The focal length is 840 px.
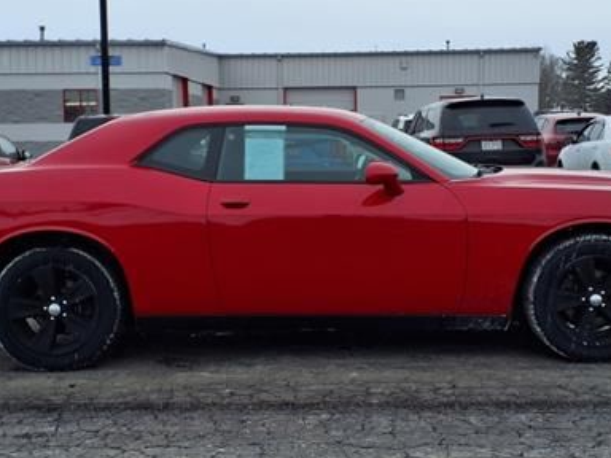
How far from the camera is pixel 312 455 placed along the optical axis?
346cm

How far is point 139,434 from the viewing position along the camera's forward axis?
372cm

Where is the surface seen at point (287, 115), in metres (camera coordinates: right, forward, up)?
(-0.11, 4.79, 0.66)

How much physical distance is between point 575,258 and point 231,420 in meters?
2.03

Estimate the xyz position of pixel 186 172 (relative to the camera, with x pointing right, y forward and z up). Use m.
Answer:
(-0.66, 4.63, 0.31)

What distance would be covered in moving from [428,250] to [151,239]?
4.89 feet

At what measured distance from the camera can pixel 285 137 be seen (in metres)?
4.69

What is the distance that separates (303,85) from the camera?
133ft

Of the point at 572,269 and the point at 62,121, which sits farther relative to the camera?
the point at 62,121

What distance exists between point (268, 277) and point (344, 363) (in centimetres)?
67

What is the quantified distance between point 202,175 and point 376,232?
3.32 ft

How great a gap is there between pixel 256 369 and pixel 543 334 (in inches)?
61.9

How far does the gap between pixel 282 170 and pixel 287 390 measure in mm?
1191

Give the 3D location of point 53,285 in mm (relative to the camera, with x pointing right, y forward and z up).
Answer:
(-1379, 4579, -308)

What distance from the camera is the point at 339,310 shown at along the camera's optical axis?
180 inches

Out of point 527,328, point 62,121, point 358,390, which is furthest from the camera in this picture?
point 62,121

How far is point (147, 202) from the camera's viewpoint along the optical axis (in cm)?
454

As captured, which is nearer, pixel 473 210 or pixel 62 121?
pixel 473 210

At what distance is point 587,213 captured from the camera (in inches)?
178

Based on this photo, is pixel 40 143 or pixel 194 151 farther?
pixel 40 143

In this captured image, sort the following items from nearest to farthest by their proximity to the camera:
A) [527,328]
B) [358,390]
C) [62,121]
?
[358,390], [527,328], [62,121]

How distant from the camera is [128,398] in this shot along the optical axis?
166 inches

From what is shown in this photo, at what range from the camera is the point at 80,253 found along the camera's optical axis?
4549 millimetres
